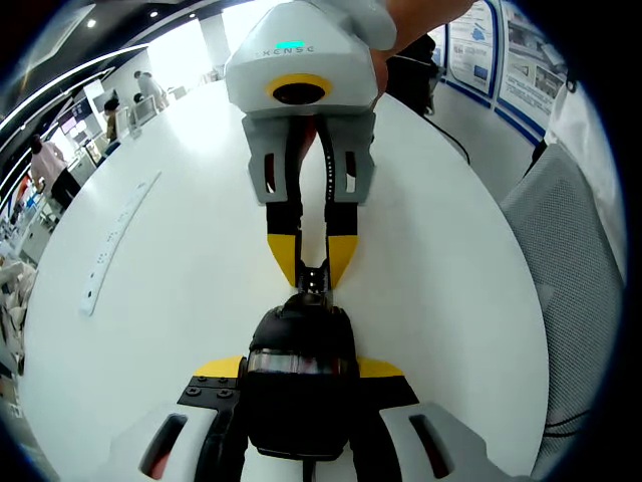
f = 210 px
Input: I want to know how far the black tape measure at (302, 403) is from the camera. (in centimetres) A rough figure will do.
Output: roughly 6 cm
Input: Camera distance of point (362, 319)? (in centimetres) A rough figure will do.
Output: roughly 16 cm
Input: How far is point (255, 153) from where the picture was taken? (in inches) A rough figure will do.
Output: roughly 5 in
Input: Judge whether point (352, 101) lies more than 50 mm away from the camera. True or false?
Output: true
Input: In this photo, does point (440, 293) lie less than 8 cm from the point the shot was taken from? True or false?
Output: false
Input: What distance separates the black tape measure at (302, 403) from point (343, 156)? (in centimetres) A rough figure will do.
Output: roughly 13 cm
